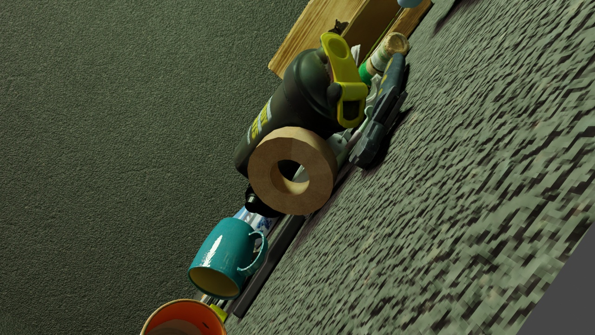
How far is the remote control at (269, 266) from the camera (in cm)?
50.0
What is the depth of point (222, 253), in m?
0.601
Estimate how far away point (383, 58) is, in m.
0.645
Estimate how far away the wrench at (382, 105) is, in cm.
44.6
